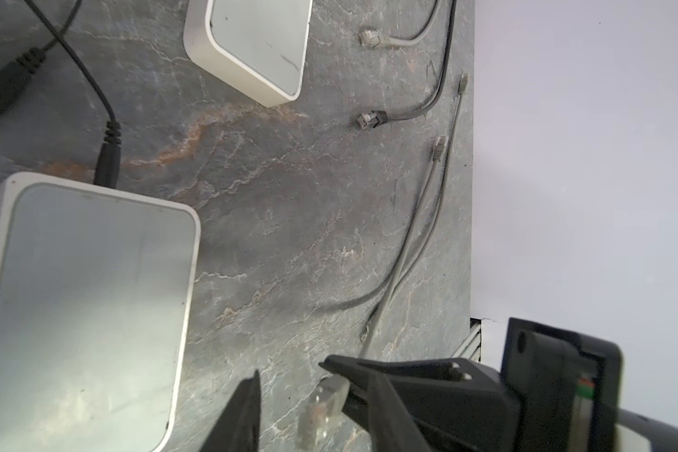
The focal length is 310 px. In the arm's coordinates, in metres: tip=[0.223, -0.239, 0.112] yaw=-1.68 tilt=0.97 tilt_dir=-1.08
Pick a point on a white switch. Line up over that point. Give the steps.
White switch: at (72, 330)
Spot straight below the gripper: (174, 341)
Error right in the picture ≈ -0.038 m
Error up in the picture ≈ 0.014 m
Picture right, in the arm's axes = (cos(yaw), sin(yaw)) = (cos(-1.68), sin(-1.68)) = (-0.109, -0.994)
Picture up, in the arm's axes = (-sin(yaw), cos(yaw)) = (0.994, -0.109)
Move = error right × picture right + error up × picture up = -0.038 × (-0.109, -0.994) + 0.014 × (0.994, -0.109) = (0.018, 0.036) m
Goal = tip + move = (0.223, -0.239) + (0.018, 0.036) = (0.241, -0.203) m
Distance to move = √(0.018² + 0.036²) = 0.040 m
Already lined up (within 0.02 m)? 0.040 ≥ 0.02, so no
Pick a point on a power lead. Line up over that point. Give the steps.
Power lead: at (108, 153)
Spot straight below the gripper: (174, 341)
Error right in the picture ≈ -0.025 m
Error up in the picture ≈ 0.076 m
Picture right, in the arm's axes = (cos(yaw), sin(yaw)) = (cos(-1.68), sin(-1.68)) = (-0.109, -0.994)
Picture up, in the arm's axes = (-sin(yaw), cos(yaw)) = (0.994, -0.109)
Move = error right × picture right + error up × picture up = -0.025 × (-0.109, -0.994) + 0.076 × (0.994, -0.109) = (0.078, 0.017) m
Goal = tip + move = (0.223, -0.239) + (0.078, 0.017) = (0.301, -0.222) m
Distance to move = √(0.078² + 0.017²) = 0.080 m
Already lined up (within 0.02 m)? 0.080 ≥ 0.02, so no
